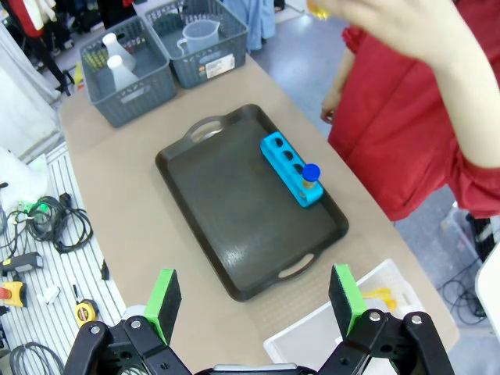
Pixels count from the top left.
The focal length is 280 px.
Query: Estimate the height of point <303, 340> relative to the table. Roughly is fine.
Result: Approximately 0.00 m
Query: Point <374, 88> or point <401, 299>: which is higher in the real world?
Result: Point <374, 88>
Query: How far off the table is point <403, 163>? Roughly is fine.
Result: Approximately 0.09 m
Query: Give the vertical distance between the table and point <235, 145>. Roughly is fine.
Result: Approximately 0.00 m
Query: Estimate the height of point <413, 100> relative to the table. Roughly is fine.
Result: Approximately 0.21 m
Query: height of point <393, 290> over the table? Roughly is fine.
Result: Approximately 0.04 m
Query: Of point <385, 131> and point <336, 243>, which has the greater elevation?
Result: Point <385, 131>
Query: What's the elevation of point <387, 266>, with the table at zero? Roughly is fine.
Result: Approximately 0.07 m
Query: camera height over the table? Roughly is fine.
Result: Approximately 0.59 m
